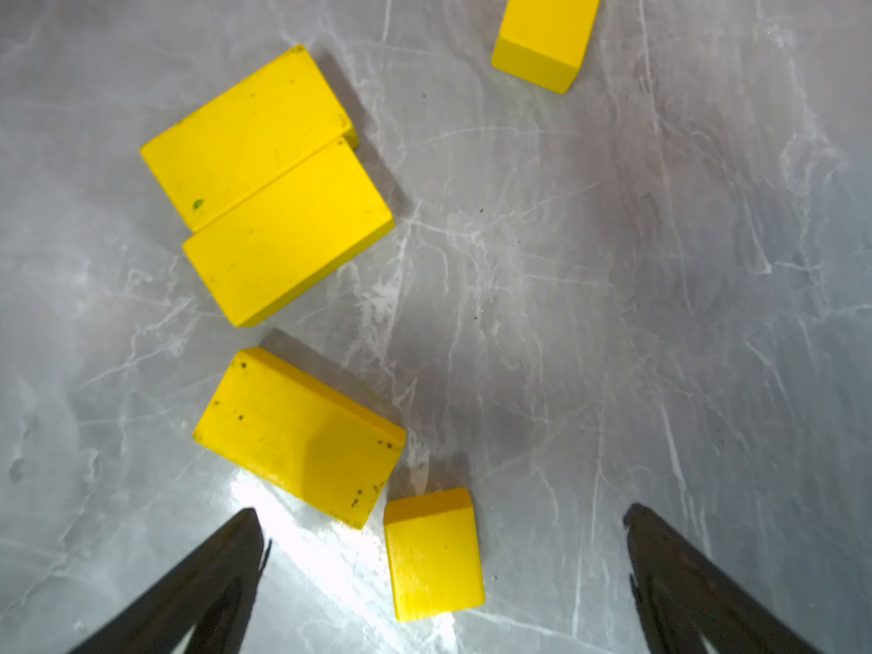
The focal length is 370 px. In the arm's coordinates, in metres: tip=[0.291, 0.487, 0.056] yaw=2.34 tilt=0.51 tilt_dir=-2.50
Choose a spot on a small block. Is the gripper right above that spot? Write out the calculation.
Small block: pixel (436, 557)
Where the gripper would land: (440, 473)
Error right in the image: about -0.002 m
Error up in the image: about -0.021 m
Image right, in the arm's axes = (cos(yaw), sin(yaw)) = (cos(2.34), sin(2.34)) = (-0.696, 0.718)
Image up, in the arm's axes = (-sin(yaw), cos(yaw)) = (-0.718, -0.696)
Move = error right * image right + error up * image up = -0.002 * (-0.696, 0.718) + (-0.021) * (-0.718, -0.696) = (0.016, 0.013) m
Target = tip + move = (0.291, 0.487) + (0.016, 0.013) = (0.307, 0.500) m
Length of the move = sqrt(0.016^2 + 0.013^2) = 0.021 m
Lined up (within 0.02 m)? 0.021 >= 0.02, so no
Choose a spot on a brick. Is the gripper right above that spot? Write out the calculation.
Brick: pixel (299, 436)
Where the gripper would land: (440, 473)
Error right in the image: about -0.046 m
Error up in the image: about 0.016 m
Image right, in the arm's axes = (cos(yaw), sin(yaw)) = (cos(2.34), sin(2.34)) = (-0.696, 0.718)
Image up, in the arm's axes = (-sin(yaw), cos(yaw)) = (-0.718, -0.696)
Move = error right * image right + error up * image up = -0.046 * (-0.696, 0.718) + 0.016 * (-0.718, -0.696) = (0.021, -0.044) m
Target = tip + move = (0.291, 0.487) + (0.021, -0.044) = (0.312, 0.443) m
Length of the move = sqrt(0.021^2 + (-0.044)^2) = 0.049 m
Lined up (within 0.02 m)? 0.049 >= 0.02, so no
